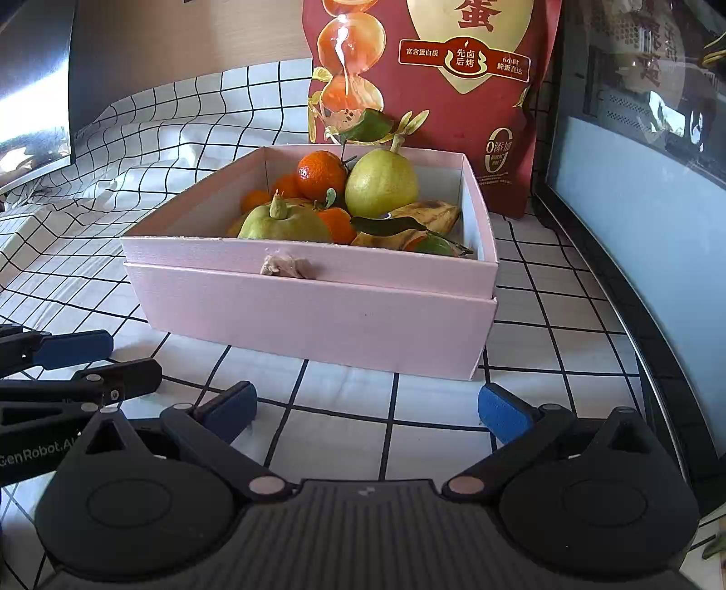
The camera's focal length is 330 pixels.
### Along the viewing direction, how far away is pixel [272, 266] in inches? Roughly is fine.
6

### Along the viewing direction, how far away is pixel [413, 24] in inches? Roughly is fine.
9

### Along the viewing direction, how far away is pixel [312, 123] in inches? Roughly is fine.
14

### Along the viewing direction, how far away is pixel [311, 145] in inches? Roughly is fine.
11

### Along the viewing direction, how far away is pixel [84, 352] in inches? Roughly is fine.
6

### Along the viewing direction, how far away is pixel [471, 190] in inches? Roughly is fine.
8

